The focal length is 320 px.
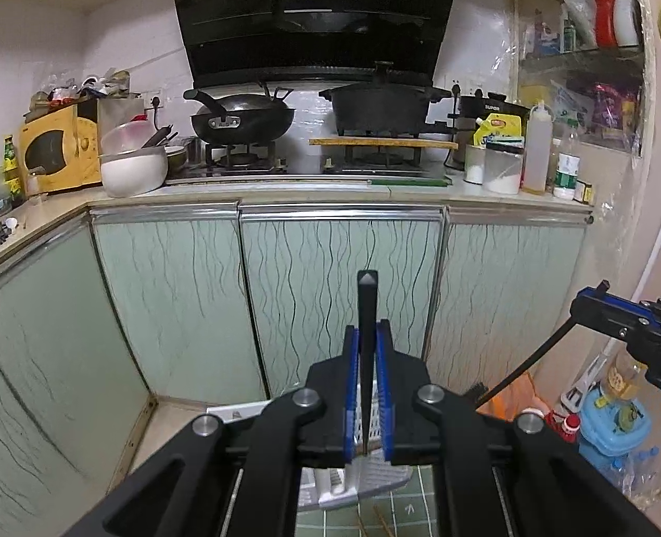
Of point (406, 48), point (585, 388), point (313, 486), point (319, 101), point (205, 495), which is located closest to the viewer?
point (205, 495)

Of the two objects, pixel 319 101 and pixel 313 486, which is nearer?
pixel 313 486

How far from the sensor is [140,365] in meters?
0.893

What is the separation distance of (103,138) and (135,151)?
12.6cm

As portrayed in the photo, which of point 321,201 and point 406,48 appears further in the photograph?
point 406,48

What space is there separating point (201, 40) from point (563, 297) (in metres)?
1.431

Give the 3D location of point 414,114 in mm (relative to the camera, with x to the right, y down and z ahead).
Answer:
(223, -425, 788)

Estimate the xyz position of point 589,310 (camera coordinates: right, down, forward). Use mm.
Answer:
(149, 26, 140)

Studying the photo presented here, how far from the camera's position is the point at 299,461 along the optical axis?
66mm

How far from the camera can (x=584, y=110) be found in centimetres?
64.8

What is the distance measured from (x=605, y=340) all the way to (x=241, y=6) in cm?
145.9

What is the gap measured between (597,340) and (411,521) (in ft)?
2.246

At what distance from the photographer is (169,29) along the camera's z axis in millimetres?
916

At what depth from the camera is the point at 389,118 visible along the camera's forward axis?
0.777 m

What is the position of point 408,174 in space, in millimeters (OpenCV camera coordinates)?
(190, -233, 752)

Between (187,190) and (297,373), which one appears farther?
(297,373)

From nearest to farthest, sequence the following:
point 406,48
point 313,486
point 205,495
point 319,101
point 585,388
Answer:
1. point 205,495
2. point 313,486
3. point 585,388
4. point 406,48
5. point 319,101

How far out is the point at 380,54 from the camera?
2.951 ft

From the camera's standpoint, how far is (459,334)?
2.580 feet

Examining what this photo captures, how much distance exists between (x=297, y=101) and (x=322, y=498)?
3.861 ft

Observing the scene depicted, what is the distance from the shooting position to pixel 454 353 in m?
0.815

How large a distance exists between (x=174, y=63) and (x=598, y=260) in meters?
1.613

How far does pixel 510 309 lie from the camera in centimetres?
75.5
